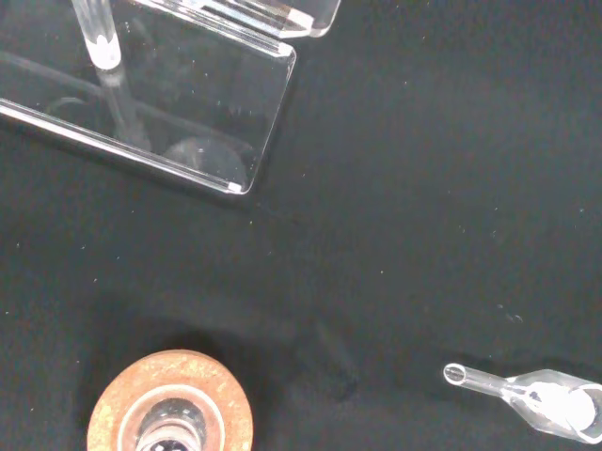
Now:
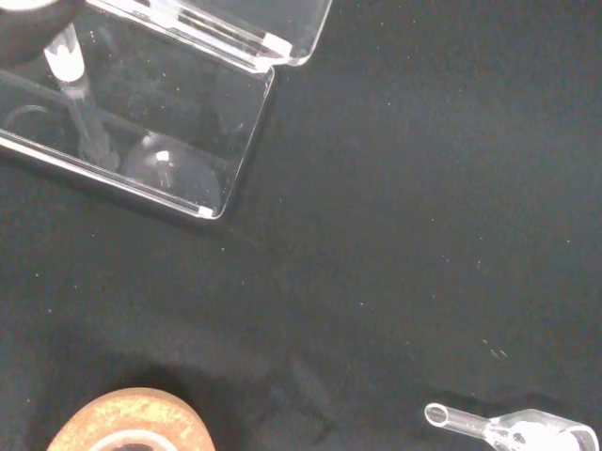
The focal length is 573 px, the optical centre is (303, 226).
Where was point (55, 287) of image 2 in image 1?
[99, 258]
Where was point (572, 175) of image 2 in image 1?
[584, 148]
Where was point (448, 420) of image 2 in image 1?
[465, 379]
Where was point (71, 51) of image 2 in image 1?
[109, 40]
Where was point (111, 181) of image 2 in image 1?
[146, 160]
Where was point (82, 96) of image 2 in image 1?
[118, 84]
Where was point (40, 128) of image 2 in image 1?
[82, 113]
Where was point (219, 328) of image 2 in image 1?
[249, 295]
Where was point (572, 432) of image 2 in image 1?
[585, 390]
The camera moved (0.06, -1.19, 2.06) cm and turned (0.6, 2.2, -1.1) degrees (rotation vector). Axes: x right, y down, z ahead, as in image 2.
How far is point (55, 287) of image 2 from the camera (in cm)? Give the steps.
In image 1: (99, 258)
Lens distortion: small
With the camera's turn undone = (99, 258) rotated by (-0.6, -2.2, 1.1) degrees = (73, 260)
Parallax in y = 260 - 287 = -27 px
Pixels from centre = 260 - 226 = 34 px
Depth = (focal length * move down - pixels from centre * move ahead) / parallax = (573 * (-1.19) - 34 * 2.06) / (-27) = (-681.87 - 70.04) / (-27) = -751.91 / (-27) = 27.8 cm
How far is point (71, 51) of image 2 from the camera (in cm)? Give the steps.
In image 1: (109, 40)
Lens distortion: small
With the camera's turn undone = (109, 40) rotated by (-0.6, -2.2, 1.1) degrees = (88, 40)
Parallax in x = 88 - 71 = 17 px
Pixels from centre = 88 - 303 = -215 px
Depth = (focal length * move right - pixels from centre * move ahead) / parallax = (573 * 0.06 - (-215) * 2.06) / 17 = (34.38 - (-442.9)) / 17 = 477.28 / 17 = 28.1 cm
